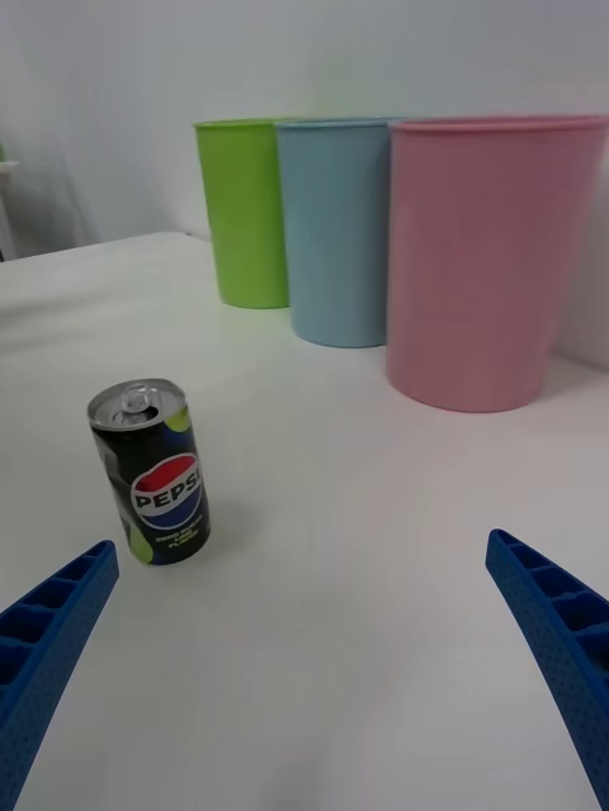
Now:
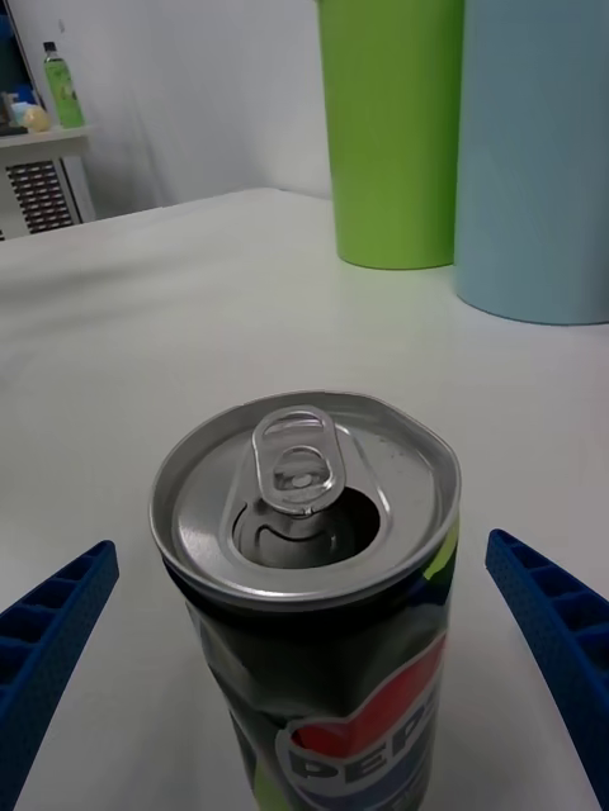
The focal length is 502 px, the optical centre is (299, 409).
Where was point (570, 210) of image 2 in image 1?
[340, 280]
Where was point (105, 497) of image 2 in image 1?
[54, 451]
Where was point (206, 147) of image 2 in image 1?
[122, 190]
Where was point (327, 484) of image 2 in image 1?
[145, 404]
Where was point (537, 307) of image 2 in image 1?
[332, 336]
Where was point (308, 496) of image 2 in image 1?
[138, 408]
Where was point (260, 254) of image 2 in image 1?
[162, 293]
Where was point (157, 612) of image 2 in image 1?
[87, 499]
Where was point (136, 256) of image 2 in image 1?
[62, 292]
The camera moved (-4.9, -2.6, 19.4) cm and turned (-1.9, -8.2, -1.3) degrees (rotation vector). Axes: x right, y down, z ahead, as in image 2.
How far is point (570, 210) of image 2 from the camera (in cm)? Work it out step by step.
Same point in image 1: (340, 280)
Lens distortion: small
With the camera's turn undone = (340, 280) rotated by (1.9, 8.2, 1.3) degrees = (418, 261)
Parallax in x = 418 - 570 = -152 px
Pixels from centre = 418 - 299 = 119 px
Depth = (focal length * move right - pixels from centre * move ahead) / parallax = (502 * (-4.9) - 119 * 19.4) / (-152) = (-2459.8 - 2308.6) / (-152) = -4768.4 / (-152) = 31.4 cm
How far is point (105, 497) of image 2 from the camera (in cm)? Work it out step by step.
Same point in image 1: (54, 451)
Lens distortion: small
With the camera's turn undone = (54, 451) rotated by (1.9, 8.2, 1.3) degrees = (137, 428)
Parallax in y = 428 - 497 = -69 px
Pixels from centre = 428 - 409 = 19 px
Depth = (focal length * move down - pixels from centre * move ahead) / parallax = (502 * (-2.6) - 19 * 19.4) / (-69) = (-1305.2 - 368.6) / (-69) = -1673.8 / (-69) = 24.3 cm
